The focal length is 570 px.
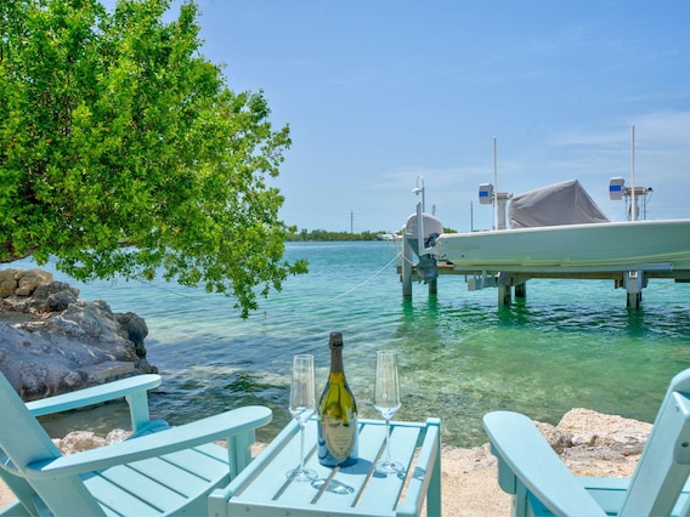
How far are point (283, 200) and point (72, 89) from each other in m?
4.17

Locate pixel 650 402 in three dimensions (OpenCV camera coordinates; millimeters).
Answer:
(3560, 1679, 6754)

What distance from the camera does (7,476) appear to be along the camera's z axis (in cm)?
187

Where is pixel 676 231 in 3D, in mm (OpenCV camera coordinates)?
(5976, -494, 10472)

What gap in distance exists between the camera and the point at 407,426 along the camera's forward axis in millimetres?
2160

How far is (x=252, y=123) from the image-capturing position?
38.3 feet

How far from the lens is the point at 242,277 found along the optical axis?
875cm

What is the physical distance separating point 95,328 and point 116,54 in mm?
3890

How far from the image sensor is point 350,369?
333 inches

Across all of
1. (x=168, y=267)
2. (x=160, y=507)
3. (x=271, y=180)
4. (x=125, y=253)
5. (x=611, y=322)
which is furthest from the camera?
(x=611, y=322)

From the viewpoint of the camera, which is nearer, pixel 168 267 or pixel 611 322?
pixel 168 267

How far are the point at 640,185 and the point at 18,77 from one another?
420 inches

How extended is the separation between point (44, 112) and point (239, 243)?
10.3 ft

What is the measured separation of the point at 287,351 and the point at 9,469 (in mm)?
8748

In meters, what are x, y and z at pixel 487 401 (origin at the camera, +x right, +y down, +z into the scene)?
(1.68, 1.68, 6.78)

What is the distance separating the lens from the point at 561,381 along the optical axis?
783 cm

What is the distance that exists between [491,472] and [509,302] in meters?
13.4

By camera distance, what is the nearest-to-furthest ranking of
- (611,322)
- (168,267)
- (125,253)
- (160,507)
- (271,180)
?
(160,507) < (125,253) < (168,267) < (271,180) < (611,322)

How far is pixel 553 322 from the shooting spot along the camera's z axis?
13.8 m

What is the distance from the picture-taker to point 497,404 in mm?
6617

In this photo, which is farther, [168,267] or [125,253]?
[168,267]

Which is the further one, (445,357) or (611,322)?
(611,322)

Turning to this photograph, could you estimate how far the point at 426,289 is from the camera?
23.9 metres
